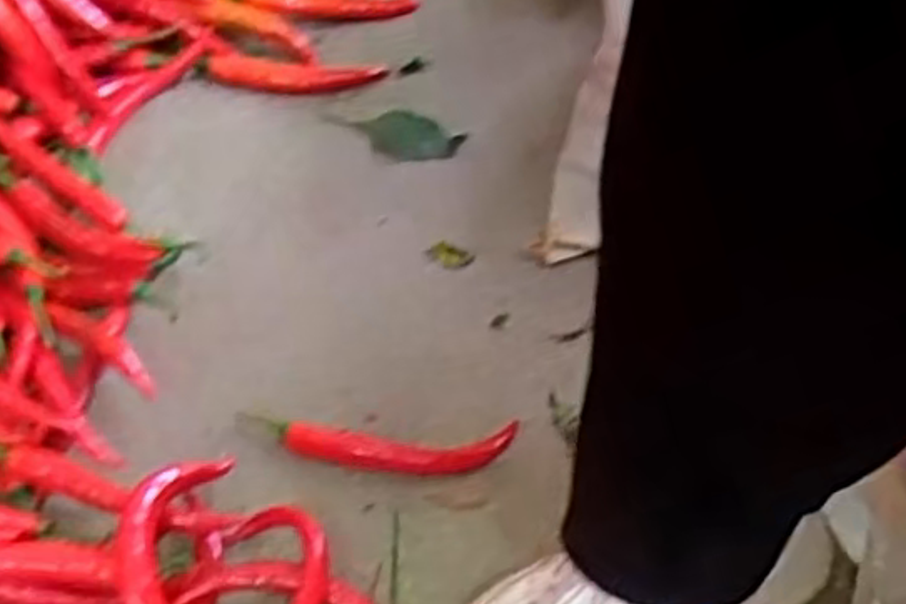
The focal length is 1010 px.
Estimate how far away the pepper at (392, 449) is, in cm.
61.0
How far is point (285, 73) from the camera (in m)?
0.80
